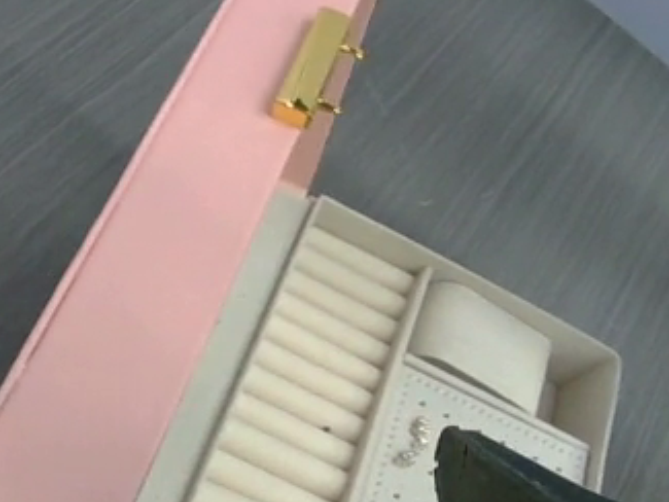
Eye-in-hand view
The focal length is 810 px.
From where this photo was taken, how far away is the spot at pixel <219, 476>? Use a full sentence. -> From the viewpoint of this photo, the spot at pixel <219, 476> is 30.6 centimeters away.
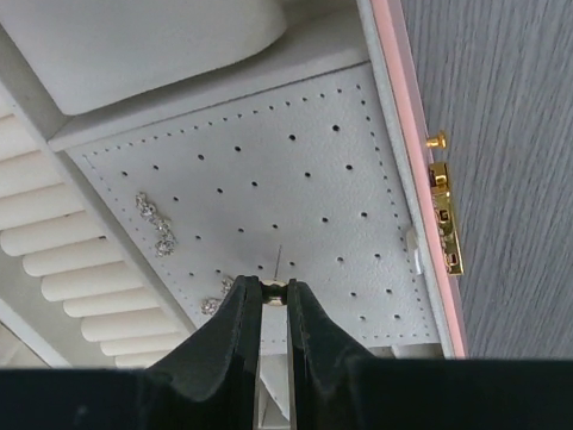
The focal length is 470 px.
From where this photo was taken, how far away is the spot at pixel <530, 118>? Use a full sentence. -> From the viewpoint of this photo, the spot at pixel <530, 118> is 18.7 centimeters away.
